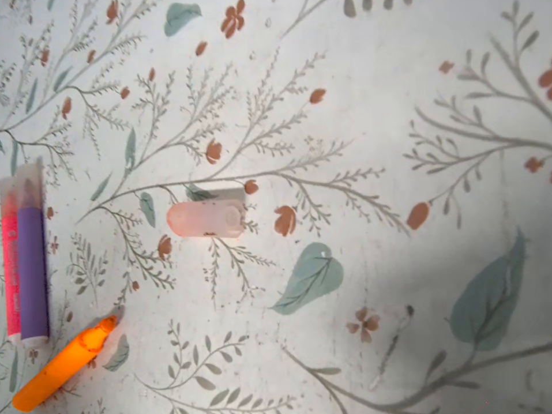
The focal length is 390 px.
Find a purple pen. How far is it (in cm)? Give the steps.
Position in the image: (27, 177)
Opposite edges: (27, 164), (35, 345)
Apparent size = sqrt((35 - 27)^2 + (345 - 164)^2) = 181 px
Real size ≈ 13.6 cm
Depth = focal length * real size / apparent size = 390 * 13.6 / 181 = 29.3 cm
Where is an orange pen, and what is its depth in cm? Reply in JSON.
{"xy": [86, 346], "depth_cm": 21.6}
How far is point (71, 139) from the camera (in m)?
0.279
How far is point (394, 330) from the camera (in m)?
0.124
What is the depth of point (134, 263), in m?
0.215
